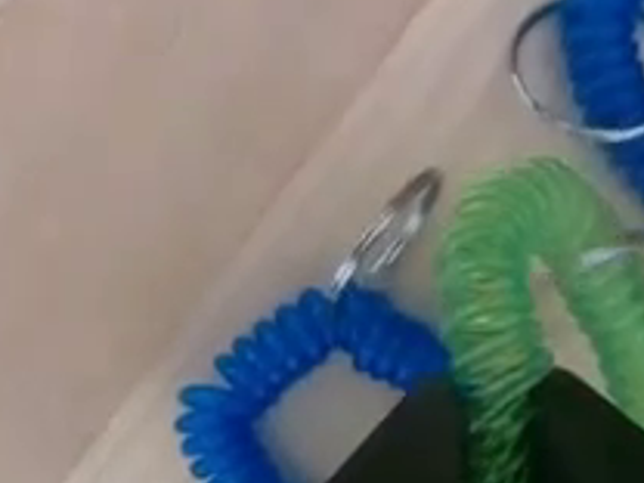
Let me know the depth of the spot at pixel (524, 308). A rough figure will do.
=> 4 inches
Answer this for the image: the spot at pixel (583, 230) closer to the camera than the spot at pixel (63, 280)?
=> yep
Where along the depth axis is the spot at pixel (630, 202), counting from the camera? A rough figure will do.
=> 6 inches
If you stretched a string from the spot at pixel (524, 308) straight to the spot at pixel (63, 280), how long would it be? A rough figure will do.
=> 3 inches
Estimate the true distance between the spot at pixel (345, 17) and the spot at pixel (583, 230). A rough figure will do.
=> 2 inches
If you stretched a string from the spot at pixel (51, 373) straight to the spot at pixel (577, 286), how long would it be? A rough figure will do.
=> 3 inches
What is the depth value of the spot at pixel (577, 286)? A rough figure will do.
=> 5 inches
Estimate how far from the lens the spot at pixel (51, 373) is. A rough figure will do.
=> 6 inches
